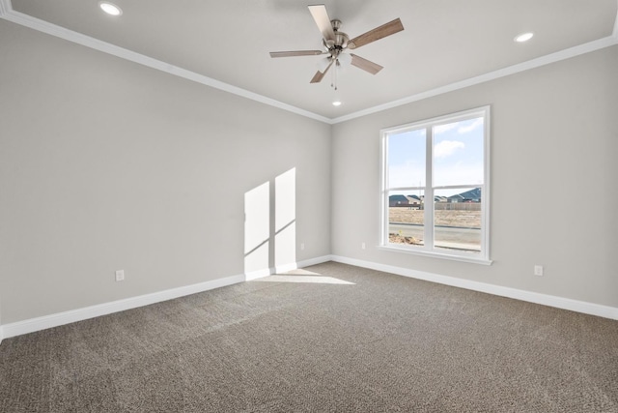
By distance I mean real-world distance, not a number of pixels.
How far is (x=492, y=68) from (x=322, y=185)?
3194mm

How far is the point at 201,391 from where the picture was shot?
5.81 feet

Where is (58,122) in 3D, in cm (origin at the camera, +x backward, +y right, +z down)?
(-269, -246, -82)

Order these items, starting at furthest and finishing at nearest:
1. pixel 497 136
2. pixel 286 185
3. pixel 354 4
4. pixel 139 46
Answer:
pixel 286 185, pixel 497 136, pixel 139 46, pixel 354 4

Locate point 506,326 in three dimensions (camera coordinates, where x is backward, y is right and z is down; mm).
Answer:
(-2688, 1937, 1174)

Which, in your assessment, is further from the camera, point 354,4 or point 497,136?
point 497,136

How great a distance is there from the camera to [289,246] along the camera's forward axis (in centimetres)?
493

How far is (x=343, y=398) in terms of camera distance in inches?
66.7

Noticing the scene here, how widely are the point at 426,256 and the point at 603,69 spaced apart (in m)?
2.94

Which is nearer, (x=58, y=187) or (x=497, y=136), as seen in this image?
(x=58, y=187)

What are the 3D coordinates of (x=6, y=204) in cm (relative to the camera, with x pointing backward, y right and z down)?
(-245, -271, -2)

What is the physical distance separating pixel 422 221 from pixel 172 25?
4.15m

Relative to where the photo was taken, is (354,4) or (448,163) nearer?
(354,4)

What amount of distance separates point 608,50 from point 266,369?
15.0 feet

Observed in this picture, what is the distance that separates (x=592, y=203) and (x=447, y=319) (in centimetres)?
204

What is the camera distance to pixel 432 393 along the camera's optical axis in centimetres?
175

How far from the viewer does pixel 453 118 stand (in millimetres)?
4012

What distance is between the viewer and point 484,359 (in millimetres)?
2121

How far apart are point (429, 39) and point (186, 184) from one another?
328 cm

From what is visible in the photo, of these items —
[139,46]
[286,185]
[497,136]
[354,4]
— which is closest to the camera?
[354,4]

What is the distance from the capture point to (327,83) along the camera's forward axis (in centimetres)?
392

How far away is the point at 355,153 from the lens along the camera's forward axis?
5258 millimetres

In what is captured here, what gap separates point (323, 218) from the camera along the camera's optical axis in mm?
5543
